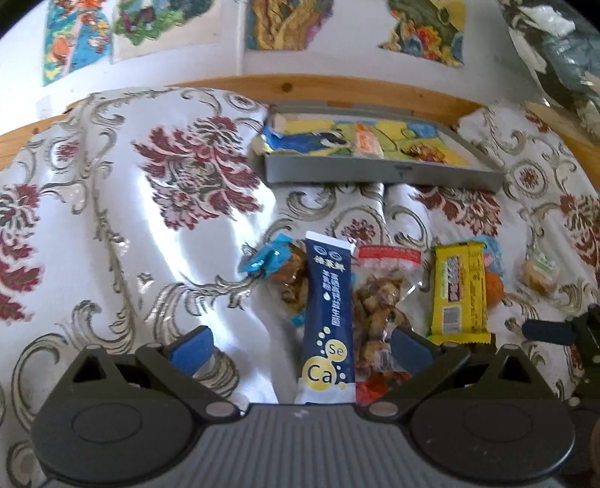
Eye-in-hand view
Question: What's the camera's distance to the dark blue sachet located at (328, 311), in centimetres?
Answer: Roughly 19.4 centimetres

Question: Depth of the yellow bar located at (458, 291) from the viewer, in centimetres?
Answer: Roughly 22.0 centimetres

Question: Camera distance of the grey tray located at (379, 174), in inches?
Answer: Roughly 12.5 inches

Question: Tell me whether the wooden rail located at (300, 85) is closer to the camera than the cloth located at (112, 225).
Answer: Nope

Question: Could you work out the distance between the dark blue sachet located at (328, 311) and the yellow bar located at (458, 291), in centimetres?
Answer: Roughly 12.4 centimetres

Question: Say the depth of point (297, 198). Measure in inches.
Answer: Roughly 12.8 inches

